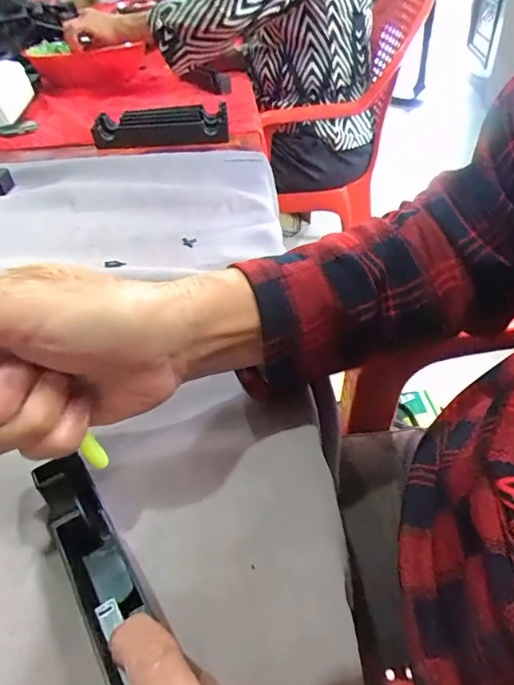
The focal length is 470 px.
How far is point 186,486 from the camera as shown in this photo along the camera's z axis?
25.7 cm

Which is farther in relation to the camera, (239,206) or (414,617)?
(239,206)

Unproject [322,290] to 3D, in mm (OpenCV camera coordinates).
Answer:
(35, -28, 248)

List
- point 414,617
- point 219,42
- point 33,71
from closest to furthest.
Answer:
point 414,617 → point 219,42 → point 33,71

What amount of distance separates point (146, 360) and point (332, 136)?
871mm

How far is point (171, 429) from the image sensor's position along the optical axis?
284 millimetres

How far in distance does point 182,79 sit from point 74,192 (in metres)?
0.51

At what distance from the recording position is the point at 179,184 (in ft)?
1.76

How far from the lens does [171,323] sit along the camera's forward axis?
0.671ft

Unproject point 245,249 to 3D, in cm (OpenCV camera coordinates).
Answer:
(-1.1, -9.1, 45.4)

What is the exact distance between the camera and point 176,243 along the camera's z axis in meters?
0.46

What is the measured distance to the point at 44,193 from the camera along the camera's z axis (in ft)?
1.80

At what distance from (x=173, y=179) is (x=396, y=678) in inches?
21.00

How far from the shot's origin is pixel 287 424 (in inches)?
11.76

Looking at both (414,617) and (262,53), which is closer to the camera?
(414,617)

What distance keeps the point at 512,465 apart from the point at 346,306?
115mm

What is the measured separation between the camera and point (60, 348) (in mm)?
182

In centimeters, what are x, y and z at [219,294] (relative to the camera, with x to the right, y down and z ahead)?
(-1.8, -2.3, 22.3)

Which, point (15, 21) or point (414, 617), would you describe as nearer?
point (414, 617)

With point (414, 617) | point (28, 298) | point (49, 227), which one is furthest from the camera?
point (49, 227)

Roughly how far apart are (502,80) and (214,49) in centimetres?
214.0

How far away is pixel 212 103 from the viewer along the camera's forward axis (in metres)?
0.88

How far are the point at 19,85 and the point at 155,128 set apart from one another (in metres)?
0.36
